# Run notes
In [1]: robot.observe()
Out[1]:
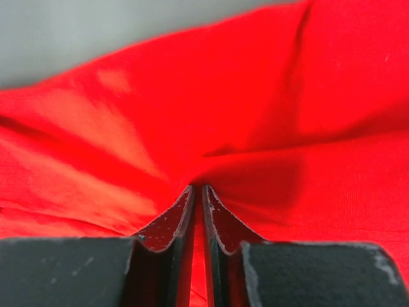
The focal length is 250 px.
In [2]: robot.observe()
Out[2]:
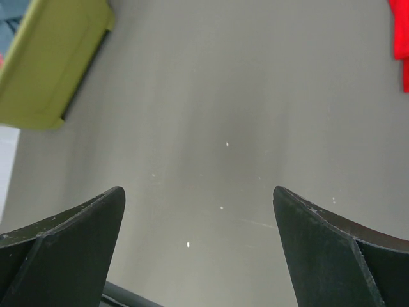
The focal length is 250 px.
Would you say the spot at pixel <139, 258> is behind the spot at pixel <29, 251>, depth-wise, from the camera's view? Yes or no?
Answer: Yes
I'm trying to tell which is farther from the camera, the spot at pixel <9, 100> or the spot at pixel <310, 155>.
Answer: spot at pixel <9, 100>
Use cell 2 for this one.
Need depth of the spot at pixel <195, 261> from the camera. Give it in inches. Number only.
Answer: 16.8
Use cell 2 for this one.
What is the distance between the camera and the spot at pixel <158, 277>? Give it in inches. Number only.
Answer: 17.8
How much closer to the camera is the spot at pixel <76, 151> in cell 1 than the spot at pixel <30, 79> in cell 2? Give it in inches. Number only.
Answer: 12.2
